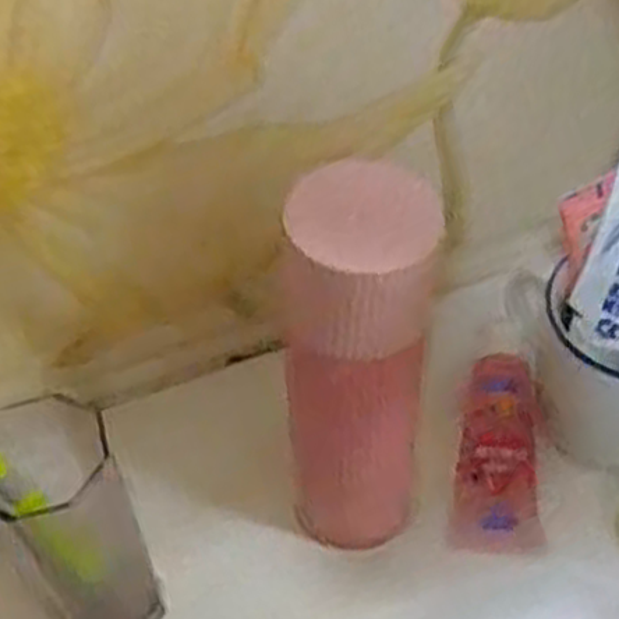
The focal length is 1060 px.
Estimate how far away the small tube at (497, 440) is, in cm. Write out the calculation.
Edge pixels: (497, 353), (497, 552)
Physical span ≈ 10.6 cm
Apparent span = 552 − 353 = 199 px
Distance from the camera = focal length × physical span / apparent span = 1060 × 10.6 / 199 = 56.5 cm
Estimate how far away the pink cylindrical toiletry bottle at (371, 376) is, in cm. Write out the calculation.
Edge pixels: (364, 160), (351, 548)
Physical span ≈ 17.1 cm
Apparent span = √((364 − 351)² + (548 − 160)²) = 388 px
Distance from the camera = focal length × physical span / apparent span = 1060 × 17.1 / 388 = 46.7 cm
